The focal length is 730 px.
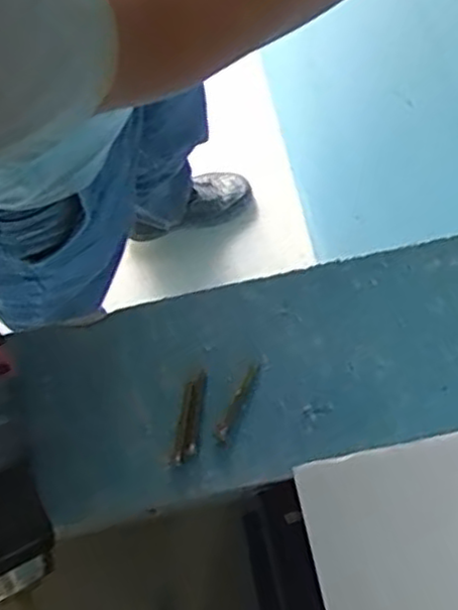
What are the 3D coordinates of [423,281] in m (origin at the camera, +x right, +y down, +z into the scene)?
(0.090, -0.011, 0.343)

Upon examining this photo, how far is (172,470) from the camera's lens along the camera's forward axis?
31.9 centimetres

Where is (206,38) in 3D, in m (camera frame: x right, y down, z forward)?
(-0.011, -0.131, 0.353)

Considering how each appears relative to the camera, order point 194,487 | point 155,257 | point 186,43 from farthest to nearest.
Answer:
point 155,257 → point 186,43 → point 194,487

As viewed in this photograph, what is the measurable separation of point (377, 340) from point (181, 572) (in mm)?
1030

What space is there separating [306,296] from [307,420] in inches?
2.25

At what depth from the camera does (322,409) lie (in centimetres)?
32.6

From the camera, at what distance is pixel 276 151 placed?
156.8cm

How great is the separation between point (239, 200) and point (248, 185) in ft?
0.180

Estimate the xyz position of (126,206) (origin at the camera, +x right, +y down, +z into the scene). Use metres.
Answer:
(-0.117, -0.113, 0.823)

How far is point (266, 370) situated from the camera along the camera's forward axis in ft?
1.089

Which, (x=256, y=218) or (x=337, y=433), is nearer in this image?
(x=337, y=433)

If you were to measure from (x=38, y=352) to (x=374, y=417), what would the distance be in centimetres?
15.4

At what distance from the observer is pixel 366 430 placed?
323 mm

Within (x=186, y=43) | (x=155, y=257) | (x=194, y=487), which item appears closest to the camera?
(x=194, y=487)

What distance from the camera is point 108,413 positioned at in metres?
0.329

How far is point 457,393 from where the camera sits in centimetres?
32.9

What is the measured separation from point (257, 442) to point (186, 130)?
762mm

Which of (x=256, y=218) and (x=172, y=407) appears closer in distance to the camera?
(x=172, y=407)

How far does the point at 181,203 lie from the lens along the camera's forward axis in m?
1.314

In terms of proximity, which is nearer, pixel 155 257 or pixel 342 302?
pixel 342 302

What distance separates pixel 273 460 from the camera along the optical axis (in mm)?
321

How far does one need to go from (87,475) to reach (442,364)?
16.5 cm
